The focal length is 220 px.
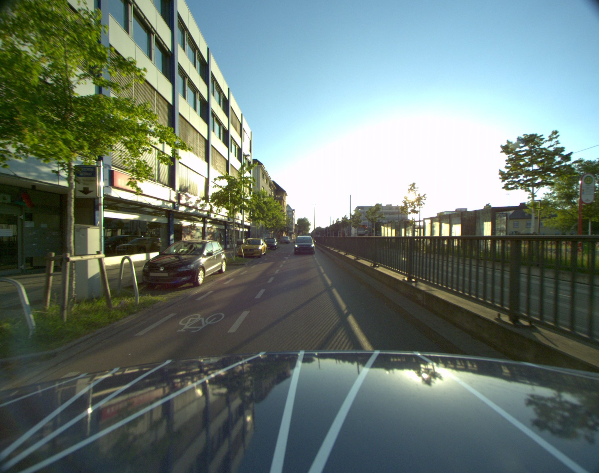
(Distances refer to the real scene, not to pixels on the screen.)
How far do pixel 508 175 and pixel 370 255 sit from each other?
277 inches

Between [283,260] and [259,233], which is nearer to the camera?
[283,260]

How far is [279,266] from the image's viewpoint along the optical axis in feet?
41.1

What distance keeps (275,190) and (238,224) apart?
3666 centimetres

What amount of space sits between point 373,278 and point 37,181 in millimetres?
11054

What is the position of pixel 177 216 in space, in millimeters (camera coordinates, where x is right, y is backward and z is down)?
(-9624, -17598, -1524)

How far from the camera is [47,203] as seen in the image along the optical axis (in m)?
9.40

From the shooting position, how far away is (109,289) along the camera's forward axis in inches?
260

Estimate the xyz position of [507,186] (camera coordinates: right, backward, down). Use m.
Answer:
(8.74, -9.22, -2.10)

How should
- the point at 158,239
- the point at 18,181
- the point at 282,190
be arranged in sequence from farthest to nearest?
the point at 282,190
the point at 158,239
the point at 18,181

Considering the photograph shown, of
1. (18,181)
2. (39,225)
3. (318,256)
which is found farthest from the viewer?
(318,256)

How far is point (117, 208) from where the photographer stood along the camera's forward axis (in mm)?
13621

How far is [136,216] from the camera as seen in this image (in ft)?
38.6

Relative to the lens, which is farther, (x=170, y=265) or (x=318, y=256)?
(x=318, y=256)

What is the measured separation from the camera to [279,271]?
10.7 metres

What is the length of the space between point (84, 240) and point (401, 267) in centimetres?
1207

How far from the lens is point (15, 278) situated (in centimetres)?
788

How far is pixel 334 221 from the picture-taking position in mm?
68767

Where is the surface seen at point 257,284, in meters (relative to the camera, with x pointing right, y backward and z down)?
(-1.49, -7.87, 1.72)

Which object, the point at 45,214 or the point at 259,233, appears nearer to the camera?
the point at 45,214

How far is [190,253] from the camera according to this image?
372 inches

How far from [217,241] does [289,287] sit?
1697 cm

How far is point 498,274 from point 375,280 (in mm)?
4073
